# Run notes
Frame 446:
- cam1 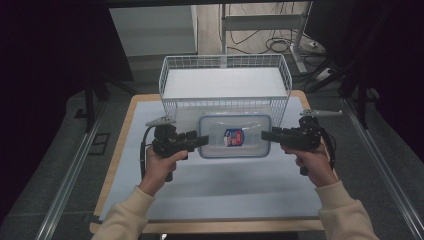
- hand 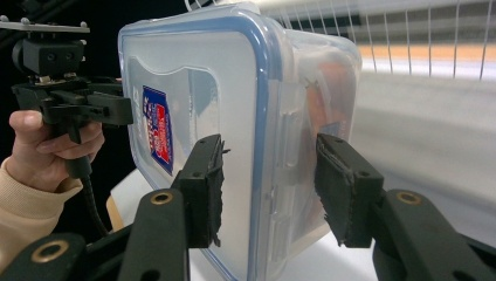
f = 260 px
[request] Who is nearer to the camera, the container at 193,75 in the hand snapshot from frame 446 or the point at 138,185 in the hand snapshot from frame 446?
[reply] container at 193,75 in the hand snapshot from frame 446
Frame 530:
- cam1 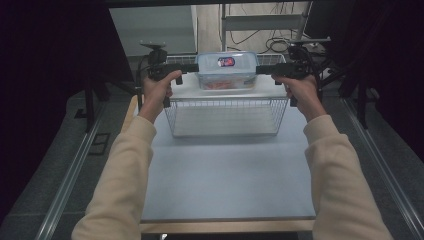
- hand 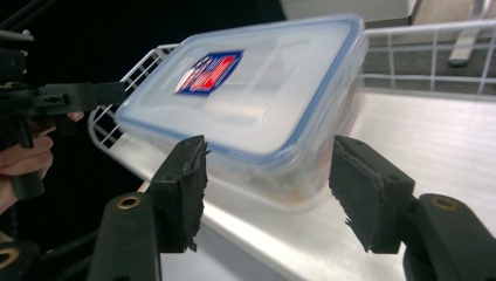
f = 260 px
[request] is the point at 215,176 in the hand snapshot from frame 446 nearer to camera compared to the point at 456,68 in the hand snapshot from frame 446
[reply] yep
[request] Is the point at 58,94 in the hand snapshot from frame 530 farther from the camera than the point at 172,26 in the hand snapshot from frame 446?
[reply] yep
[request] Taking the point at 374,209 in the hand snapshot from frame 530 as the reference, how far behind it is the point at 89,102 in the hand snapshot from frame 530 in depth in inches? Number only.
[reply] 5.4
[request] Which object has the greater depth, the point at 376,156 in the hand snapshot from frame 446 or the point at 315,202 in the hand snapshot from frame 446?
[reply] point at 376,156 in the hand snapshot from frame 446
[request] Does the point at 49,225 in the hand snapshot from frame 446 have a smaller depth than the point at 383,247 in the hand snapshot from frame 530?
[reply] nope
